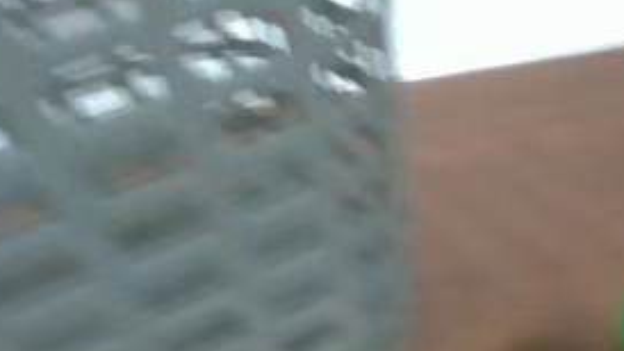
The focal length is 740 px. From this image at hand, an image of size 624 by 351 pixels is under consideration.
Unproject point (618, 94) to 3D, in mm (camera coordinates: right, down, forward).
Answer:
(221, -58, 523)

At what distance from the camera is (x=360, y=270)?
265mm

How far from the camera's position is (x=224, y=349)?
252mm

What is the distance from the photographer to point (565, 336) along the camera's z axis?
0.335 meters

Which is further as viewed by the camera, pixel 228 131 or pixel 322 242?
pixel 322 242

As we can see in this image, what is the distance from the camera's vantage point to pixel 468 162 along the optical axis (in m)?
0.486

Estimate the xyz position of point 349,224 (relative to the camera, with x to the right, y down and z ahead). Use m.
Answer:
(0.013, 0.017, 0.252)

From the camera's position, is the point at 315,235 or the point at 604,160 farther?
the point at 604,160

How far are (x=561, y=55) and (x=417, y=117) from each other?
14.0 centimetres

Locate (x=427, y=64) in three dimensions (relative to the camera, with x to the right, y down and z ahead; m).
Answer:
(0.096, -0.091, 0.618)

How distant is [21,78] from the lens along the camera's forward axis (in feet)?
0.593

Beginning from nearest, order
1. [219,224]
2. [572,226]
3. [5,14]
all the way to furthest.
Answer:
1. [5,14]
2. [219,224]
3. [572,226]

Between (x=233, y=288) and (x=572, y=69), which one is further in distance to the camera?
(x=572, y=69)

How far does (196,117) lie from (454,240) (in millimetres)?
245

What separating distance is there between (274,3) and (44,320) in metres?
0.110

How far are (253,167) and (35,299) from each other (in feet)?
0.235

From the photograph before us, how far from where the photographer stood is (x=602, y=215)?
40.8cm

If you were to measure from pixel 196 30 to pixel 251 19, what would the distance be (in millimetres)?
15

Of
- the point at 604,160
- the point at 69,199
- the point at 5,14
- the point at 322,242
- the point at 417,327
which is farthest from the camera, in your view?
the point at 604,160

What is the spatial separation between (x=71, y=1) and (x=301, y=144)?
0.254 feet

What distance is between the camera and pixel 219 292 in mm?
239

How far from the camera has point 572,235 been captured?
397 millimetres

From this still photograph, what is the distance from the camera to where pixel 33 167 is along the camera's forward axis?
0.192m
